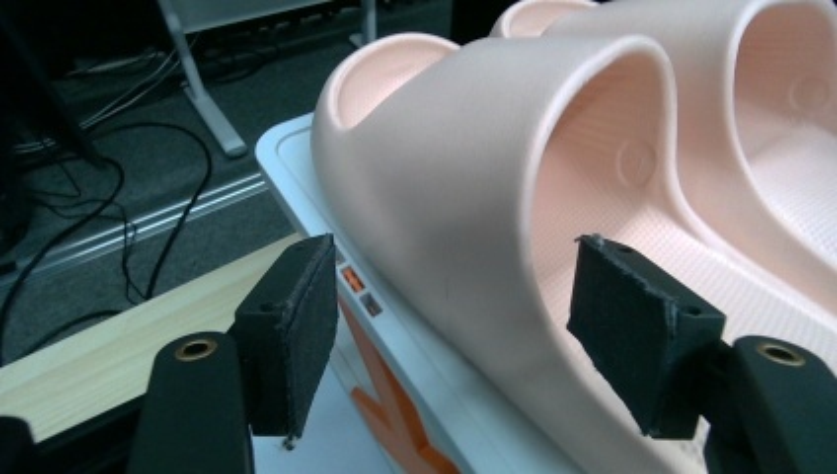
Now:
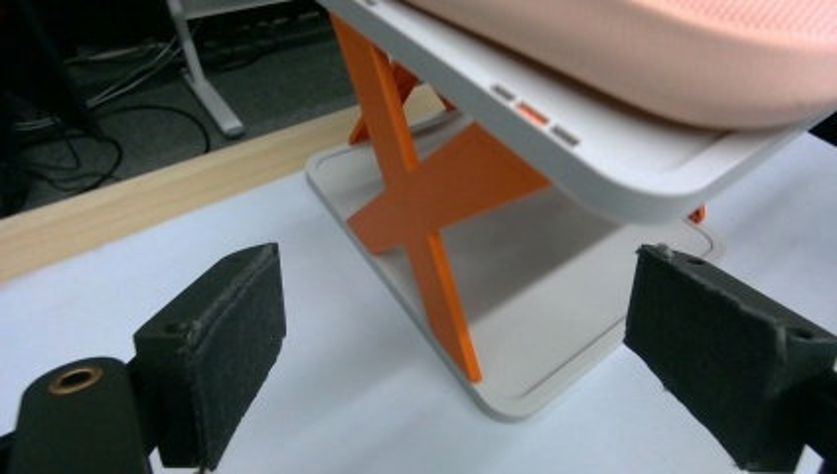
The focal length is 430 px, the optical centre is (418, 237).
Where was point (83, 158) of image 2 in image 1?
[84, 184]
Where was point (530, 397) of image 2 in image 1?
out of view
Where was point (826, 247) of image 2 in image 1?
out of view
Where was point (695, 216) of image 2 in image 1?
hidden
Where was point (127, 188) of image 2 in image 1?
[118, 327]
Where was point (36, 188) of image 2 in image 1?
[38, 216]
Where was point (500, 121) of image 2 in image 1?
out of view
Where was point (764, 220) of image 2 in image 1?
hidden
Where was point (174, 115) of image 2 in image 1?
[175, 133]
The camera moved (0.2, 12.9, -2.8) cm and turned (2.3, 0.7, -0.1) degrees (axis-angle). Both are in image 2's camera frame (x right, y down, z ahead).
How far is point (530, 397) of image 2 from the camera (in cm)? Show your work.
Same point in image 1: out of view, so can't triangulate
Depth ≈ 23.9 cm
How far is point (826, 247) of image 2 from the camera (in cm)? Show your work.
Same point in image 1: out of view, so can't triangulate
Depth ≈ 35.0 cm
